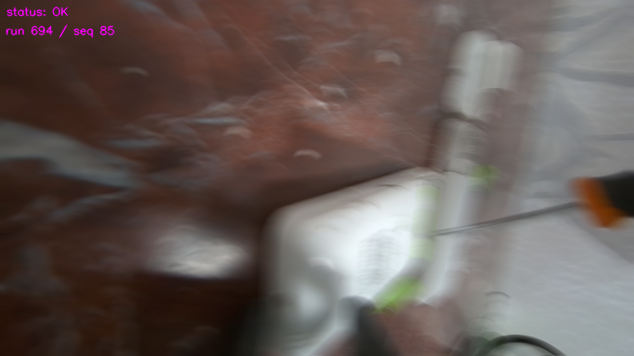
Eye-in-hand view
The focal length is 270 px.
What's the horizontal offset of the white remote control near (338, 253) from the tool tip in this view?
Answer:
right by 1.2 cm
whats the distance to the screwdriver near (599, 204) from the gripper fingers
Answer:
11.9 cm
